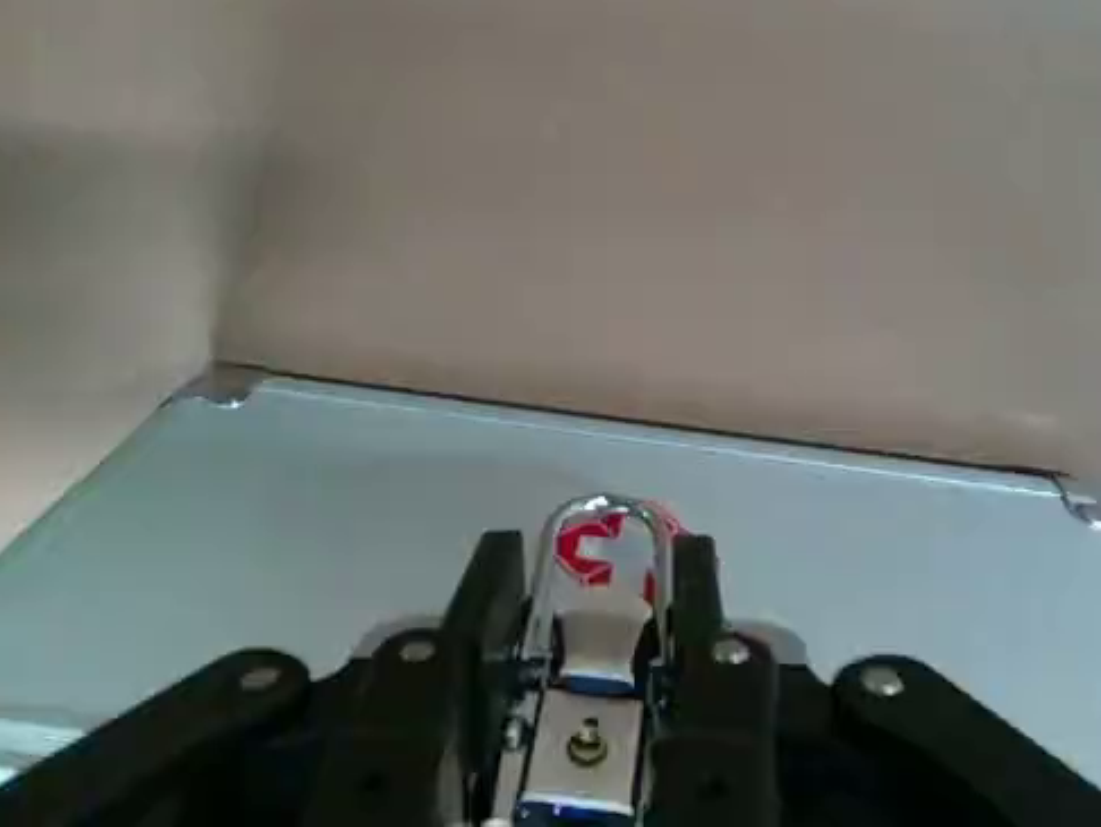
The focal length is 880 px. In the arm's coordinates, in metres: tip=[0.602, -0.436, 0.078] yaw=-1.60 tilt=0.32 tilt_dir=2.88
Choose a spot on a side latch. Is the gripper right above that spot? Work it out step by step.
Side latch: at (594, 721)
Going straight down, the gripper lands at: (600, 580)
Offset right in the picture ≈ 0.002 m
Offset up in the picture ≈ -0.004 m
Picture right, in the arm's axes = (cos(yaw), sin(yaw)) = (cos(-1.60), sin(-1.60)) = (-0.029, -1.000)
Picture up, in the arm's axes = (-sin(yaw), cos(yaw)) = (1.000, -0.029)
Move = offset right · picture right + offset up · picture up = 0.002 · (-0.029, -1.000) + (-0.004) · (1.000, -0.029) = (-0.004, -0.002) m
Goal = tip + move = (0.602, -0.436) + (-0.004, -0.002) = (0.598, -0.438) m
Distance to move = √((-0.004)² + (-0.002)²) = 0.004 m
Lined up (within 0.02 m)? 0.004 < 0.02, so yes
